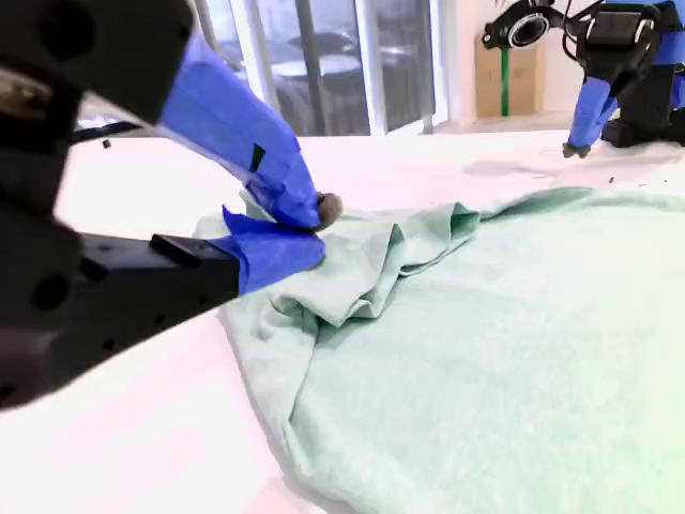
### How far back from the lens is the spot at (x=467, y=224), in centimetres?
The depth is 22.1 centimetres.

